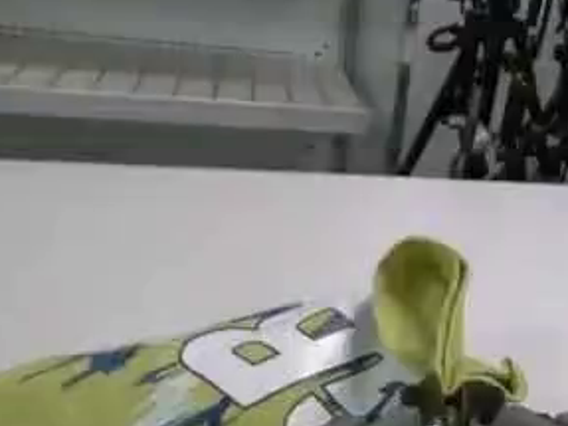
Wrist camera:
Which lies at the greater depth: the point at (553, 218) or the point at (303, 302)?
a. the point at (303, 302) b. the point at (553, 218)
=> b
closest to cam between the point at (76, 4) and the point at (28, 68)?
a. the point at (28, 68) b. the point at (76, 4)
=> a
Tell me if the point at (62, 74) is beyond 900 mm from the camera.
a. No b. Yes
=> b
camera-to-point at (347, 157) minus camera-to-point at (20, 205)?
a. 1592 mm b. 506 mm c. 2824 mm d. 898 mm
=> d
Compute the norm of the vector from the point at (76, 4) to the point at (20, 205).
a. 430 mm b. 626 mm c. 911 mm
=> c
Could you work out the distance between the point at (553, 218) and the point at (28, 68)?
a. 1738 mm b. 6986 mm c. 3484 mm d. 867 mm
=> d
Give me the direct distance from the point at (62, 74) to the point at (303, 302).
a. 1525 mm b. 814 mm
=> b
